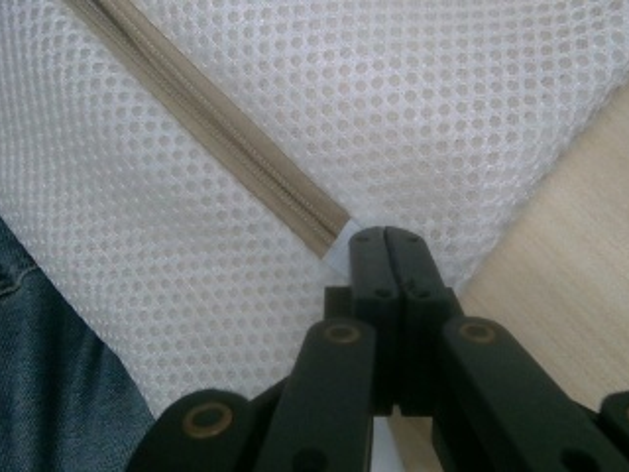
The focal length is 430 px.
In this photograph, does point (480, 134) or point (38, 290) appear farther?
point (38, 290)

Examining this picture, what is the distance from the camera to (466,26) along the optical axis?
0.110 meters

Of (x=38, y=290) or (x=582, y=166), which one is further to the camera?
(x=38, y=290)

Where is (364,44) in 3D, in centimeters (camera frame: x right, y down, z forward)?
(1.3, -4.9, 10.9)

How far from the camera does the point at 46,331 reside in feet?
0.638

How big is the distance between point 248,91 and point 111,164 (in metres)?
0.043

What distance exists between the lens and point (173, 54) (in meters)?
0.121

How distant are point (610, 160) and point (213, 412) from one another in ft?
0.344

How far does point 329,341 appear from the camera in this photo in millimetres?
63

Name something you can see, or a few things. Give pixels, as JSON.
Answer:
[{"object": "zipper", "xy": [213, 126]}]

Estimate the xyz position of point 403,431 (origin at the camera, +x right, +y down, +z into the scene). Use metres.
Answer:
(0.021, 0.045, 0.097)

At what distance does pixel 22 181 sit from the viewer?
13.1 cm

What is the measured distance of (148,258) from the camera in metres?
0.102

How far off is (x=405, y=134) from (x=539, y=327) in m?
0.058

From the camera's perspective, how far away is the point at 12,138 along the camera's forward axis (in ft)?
0.439

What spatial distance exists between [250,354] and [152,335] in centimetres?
2.4

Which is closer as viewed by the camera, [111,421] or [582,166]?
[582,166]

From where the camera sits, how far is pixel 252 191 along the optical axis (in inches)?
3.82
